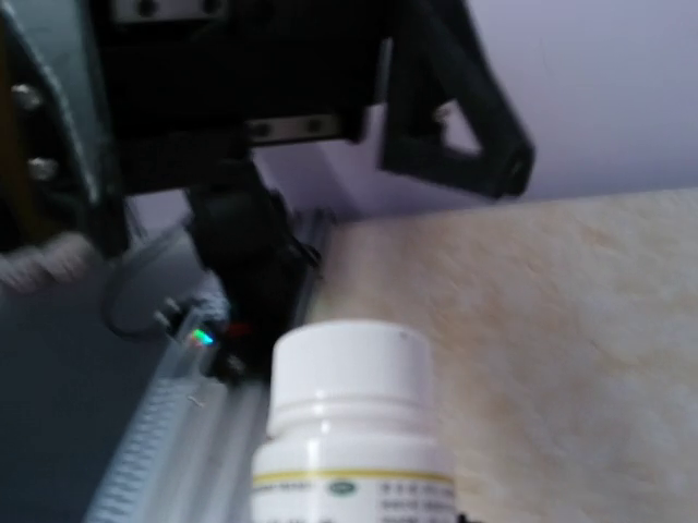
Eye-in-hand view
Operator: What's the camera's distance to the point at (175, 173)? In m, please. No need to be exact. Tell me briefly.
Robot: 0.17 m, roughly.
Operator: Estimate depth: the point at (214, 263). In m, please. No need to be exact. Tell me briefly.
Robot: 0.48 m.
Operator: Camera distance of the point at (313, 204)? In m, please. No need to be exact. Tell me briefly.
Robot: Its depth is about 0.75 m.
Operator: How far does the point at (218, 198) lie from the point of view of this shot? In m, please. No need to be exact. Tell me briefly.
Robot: Maybe 0.46 m.
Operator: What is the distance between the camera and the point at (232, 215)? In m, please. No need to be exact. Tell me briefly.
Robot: Somewhere near 0.46 m.
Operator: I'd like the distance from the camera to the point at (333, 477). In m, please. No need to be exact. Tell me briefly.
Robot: It's about 0.07 m away.
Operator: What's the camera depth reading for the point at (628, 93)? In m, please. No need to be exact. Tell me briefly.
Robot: It's 0.61 m away.
